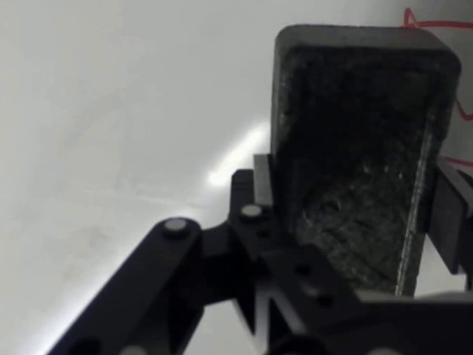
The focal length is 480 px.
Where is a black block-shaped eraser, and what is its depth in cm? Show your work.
Pixel: (365, 89)
Edges: (270, 142), (434, 165)
Span in pixels = sqrt((434 - 270)^2 + (165 - 142)^2) = 166 px
True span ≈ 4.9 cm
Distance = focal length * true span / span in pixels = 480 * 4.9 / 166 = 14.2 cm
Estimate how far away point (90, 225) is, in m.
0.265
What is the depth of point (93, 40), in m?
0.238
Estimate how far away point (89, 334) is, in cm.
8.5
